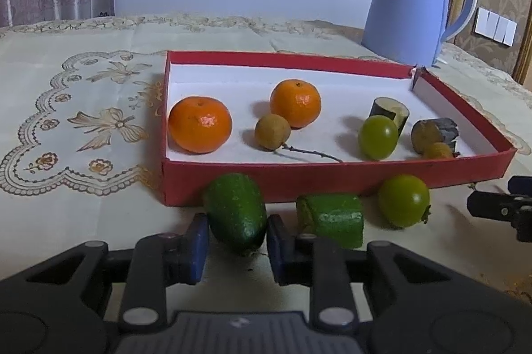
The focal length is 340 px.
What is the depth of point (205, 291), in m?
0.147
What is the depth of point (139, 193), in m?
0.201
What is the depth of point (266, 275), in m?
0.159
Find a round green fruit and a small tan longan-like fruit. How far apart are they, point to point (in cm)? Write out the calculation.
Round green fruit: at (379, 132), depth ≈ 24.4 cm
Small tan longan-like fruit: at (272, 130), depth ≈ 24.3 cm
Difference in the image plane ≈ 8.5 cm
Depth difference = 24.4 − 24.3 = 0.1 cm
Total distance = √(difference in the image plane² + depth difference²) = √(8.5² + 0.1²) = 8.5 cm
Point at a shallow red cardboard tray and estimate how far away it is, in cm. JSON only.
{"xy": [187, 174], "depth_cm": 18.1}
